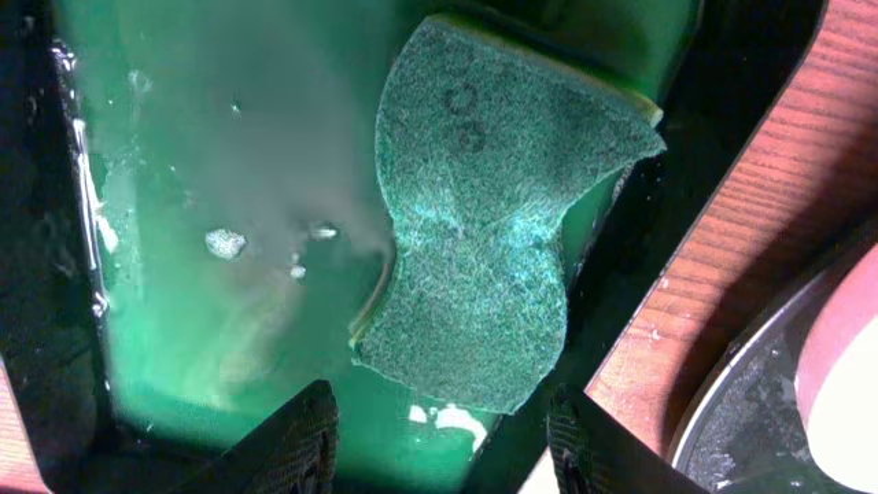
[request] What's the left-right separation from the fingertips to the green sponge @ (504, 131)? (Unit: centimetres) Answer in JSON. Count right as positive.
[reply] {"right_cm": 1.6}
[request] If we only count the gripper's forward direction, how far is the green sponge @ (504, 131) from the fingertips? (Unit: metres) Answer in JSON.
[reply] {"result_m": 0.042}
